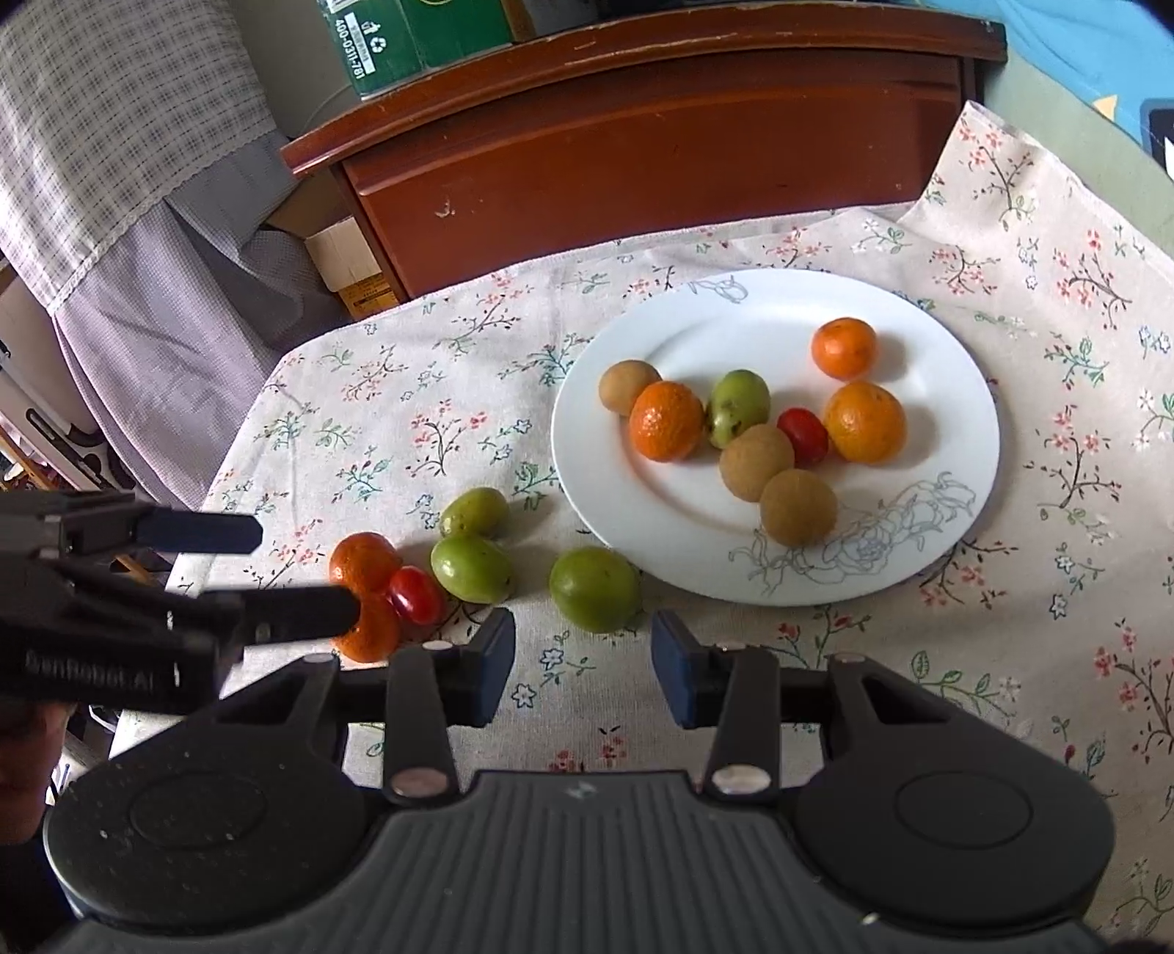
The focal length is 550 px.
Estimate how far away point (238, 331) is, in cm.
47.0
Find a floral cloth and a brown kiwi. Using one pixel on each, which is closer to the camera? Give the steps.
Floral cloth: pixel (1037, 627), depth: about 14.0 cm
Brown kiwi: pixel (760, 452), depth: about 19.4 cm
Comparison: 14.0 < 19.4
Closer to the camera: floral cloth
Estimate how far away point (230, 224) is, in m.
0.426
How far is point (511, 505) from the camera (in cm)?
24.9
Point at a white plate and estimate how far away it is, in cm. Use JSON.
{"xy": [670, 518], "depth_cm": 20.9}
